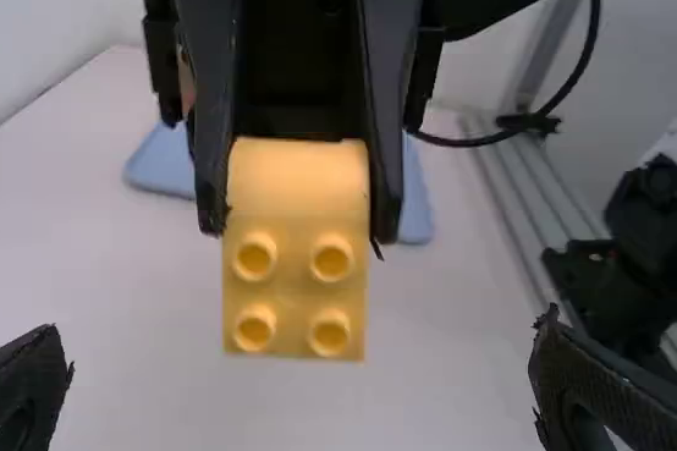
How far is the yellow block @ (297, 246) from me, looking through this camera? Roughly is fine. Reply in plain English.
=> 10cm.
